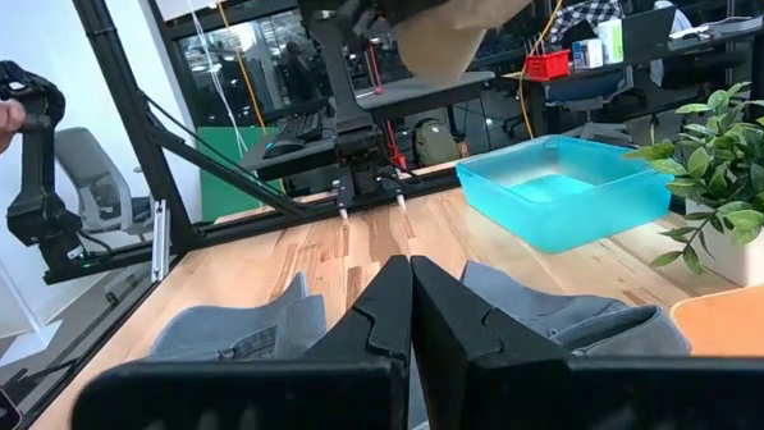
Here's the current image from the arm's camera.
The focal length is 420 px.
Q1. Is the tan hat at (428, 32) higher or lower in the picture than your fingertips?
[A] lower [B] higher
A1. B

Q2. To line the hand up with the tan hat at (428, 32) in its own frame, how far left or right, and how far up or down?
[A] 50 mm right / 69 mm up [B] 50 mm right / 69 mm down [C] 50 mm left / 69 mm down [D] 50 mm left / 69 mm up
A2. A

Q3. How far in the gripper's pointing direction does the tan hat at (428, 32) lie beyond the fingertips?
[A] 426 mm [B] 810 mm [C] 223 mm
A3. A

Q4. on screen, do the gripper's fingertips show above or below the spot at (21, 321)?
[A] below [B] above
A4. B

